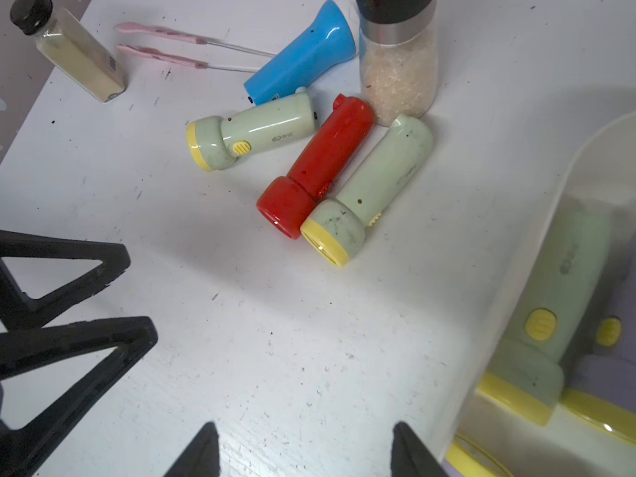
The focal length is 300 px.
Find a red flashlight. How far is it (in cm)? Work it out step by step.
Position in the image: (288, 201)
Endpoints: (274, 224), (358, 99)
Apparent span = sqrt((358 - 274)**2 + (224 - 99)**2) = 151 px
True span ~ 12.2 cm
Depth = focal length * true span / apparent span = 300 * 12.2 / 151 = 24.2 cm
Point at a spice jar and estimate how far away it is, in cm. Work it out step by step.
Position in the image: (399, 64)
Endpoints: (360, 62), (438, 60)
Apparent span = sqrt((438 - 360)**2 + (62 - 60)**2) = 78 px
True span ~ 5.9 cm
Depth = focal length * true span / apparent span = 300 * 5.9 / 78 = 22.7 cm
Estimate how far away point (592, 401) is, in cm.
15.9
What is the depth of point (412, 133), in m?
0.230
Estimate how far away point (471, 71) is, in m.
0.265
